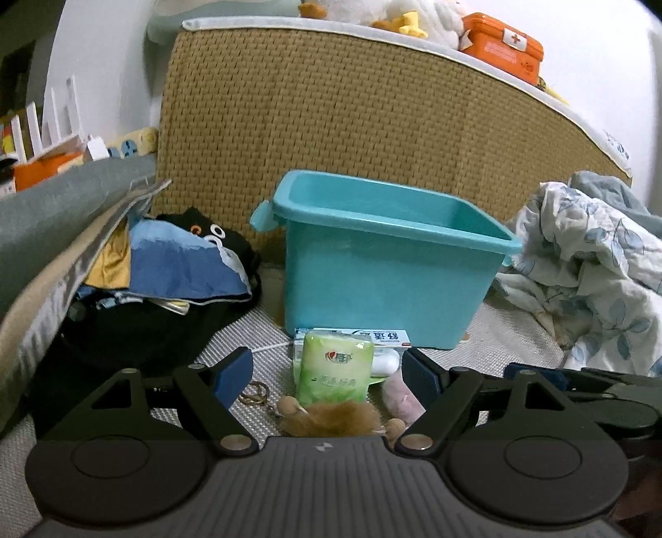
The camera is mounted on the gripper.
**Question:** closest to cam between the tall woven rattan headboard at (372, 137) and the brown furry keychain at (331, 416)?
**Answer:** the brown furry keychain

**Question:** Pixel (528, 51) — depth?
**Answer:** 0.429 m

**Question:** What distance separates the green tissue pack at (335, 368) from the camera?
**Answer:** 0.226 m

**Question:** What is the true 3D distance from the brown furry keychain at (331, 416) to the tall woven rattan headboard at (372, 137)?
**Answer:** 0.436 m

